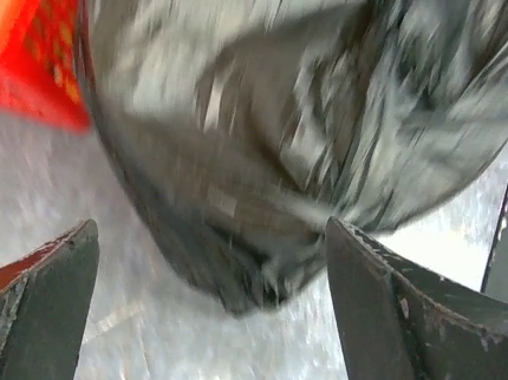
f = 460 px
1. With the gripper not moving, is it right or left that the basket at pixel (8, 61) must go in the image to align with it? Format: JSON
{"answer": "right"}
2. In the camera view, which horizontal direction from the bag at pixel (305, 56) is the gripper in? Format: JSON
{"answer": "left"}
